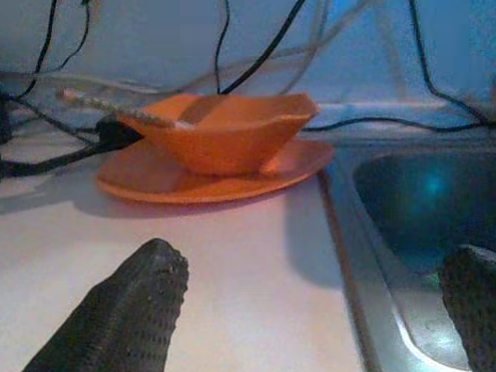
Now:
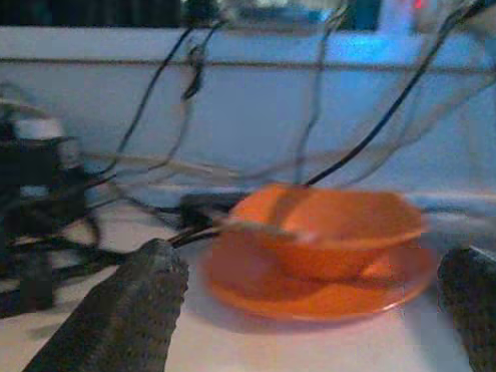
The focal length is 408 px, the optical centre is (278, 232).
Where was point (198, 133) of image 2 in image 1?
[114, 49]
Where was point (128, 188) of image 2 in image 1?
[51, 111]
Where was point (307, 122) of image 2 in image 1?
[222, 31]
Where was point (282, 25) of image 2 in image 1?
out of view
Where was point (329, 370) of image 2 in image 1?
[193, 239]
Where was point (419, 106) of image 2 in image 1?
[335, 8]
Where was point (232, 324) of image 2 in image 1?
[116, 211]
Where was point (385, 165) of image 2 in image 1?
[307, 75]
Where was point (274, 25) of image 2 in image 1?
out of view
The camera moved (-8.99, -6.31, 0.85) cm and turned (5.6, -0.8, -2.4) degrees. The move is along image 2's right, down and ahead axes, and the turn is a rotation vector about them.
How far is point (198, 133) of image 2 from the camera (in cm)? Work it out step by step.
Same point in image 1: (114, 49)
Lens distortion: small
With the camera's turn undone = (114, 49) rotated by (-5.6, 0.8, 2.4) degrees = (133, 90)
Shift in x = 133 - 198 = -65 px
Pixels from centre = 133 - 278 = -145 px
Depth = (focal length * move right - pixels from centre * move ahead) / shift = (408 * (-8.99) - (-145) * 0.85) / (-65) = (-3667.92 - (-123.25)) / (-65) = -3544.67 / (-65) = 54.5 cm
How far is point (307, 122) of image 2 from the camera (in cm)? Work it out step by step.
Same point in image 1: (222, 31)
Lens distortion: small
With the camera's turn undone = (222, 31) rotated by (-5.6, 0.8, 2.4) degrees = (237, 77)
Shift in x = 237 - 307 = -70 px
Pixels from centre = 237 - 278 = -41 px
Depth = (focal length * move right - pixels from centre * move ahead) / shift = (408 * (-8.99) - (-41) * 0.85) / (-70) = (-3667.92 - (-34.85)) / (-70) = -3633.07 / (-70) = 51.9 cm
